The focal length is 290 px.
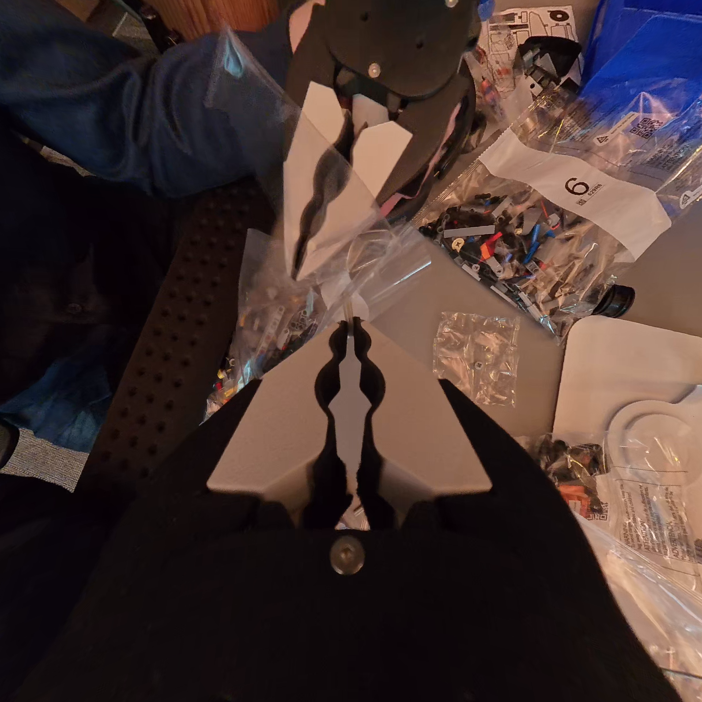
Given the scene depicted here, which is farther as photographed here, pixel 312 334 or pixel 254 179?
pixel 254 179

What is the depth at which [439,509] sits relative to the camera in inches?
2.37

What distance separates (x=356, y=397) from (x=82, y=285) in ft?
1.089

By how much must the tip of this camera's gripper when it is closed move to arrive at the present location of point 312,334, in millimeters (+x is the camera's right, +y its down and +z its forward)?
(-41, -2, 160)

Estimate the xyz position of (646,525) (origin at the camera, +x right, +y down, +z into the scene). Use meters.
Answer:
(0.234, 0.138, 0.234)

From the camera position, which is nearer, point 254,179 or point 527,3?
point 254,179

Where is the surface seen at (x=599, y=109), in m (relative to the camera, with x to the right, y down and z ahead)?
(0.241, -0.234, 0.286)

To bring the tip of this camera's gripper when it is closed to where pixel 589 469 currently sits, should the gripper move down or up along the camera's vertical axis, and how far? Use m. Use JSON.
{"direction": "down", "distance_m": 0.114}

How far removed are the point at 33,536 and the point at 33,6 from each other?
1.300ft

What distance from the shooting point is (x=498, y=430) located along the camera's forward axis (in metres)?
0.078

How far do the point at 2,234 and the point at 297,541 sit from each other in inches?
15.58

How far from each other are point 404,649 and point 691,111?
450mm

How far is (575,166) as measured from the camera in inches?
10.71

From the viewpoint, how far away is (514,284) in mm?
288

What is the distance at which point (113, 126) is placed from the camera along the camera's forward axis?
0.920 ft

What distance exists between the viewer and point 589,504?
242mm

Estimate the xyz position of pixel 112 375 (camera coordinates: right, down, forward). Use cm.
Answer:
(-32.8, 3.3, 40.5)

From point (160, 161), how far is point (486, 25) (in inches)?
17.46

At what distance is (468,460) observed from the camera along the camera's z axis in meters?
0.070

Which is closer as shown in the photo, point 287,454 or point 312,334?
point 287,454

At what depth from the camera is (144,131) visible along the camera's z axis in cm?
28.9

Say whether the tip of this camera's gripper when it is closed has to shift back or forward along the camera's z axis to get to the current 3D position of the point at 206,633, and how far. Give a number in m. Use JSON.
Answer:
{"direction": "back", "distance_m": 0.111}

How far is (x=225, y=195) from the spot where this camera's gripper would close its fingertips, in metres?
0.287

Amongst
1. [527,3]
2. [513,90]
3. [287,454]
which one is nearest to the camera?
[287,454]

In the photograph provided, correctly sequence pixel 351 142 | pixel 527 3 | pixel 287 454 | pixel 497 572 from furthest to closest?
pixel 527 3 > pixel 351 142 > pixel 287 454 > pixel 497 572

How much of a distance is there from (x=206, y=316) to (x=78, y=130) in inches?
7.80

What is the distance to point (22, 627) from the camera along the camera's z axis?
17.7 cm
